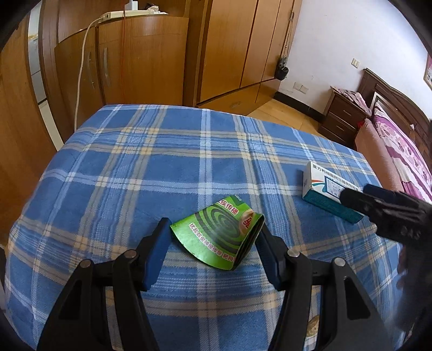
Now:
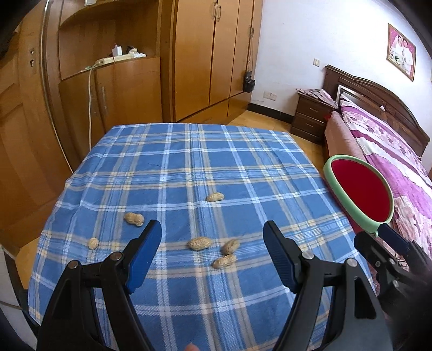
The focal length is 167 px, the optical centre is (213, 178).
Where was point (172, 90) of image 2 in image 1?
[200, 61]
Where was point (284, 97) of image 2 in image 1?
[316, 92]
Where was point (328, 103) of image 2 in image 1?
[363, 109]
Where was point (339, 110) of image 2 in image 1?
[372, 119]
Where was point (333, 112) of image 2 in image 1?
[366, 120]
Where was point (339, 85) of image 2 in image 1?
[375, 93]
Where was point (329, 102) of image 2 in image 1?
[363, 108]
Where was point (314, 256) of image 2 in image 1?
on the gripper
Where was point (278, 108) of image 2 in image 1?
[307, 103]
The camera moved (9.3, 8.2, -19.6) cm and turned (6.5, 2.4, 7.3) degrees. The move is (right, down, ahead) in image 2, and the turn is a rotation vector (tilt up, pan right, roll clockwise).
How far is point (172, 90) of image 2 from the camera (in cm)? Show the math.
Match in image 1: (200, 61)
Lens distortion: too large to triangulate
Estimated depth ≈ 79.2 cm
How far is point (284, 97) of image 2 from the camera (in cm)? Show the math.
Match in image 1: (316, 92)
Lens distortion: too large to triangulate
Estimated depth ≈ 186.3 cm
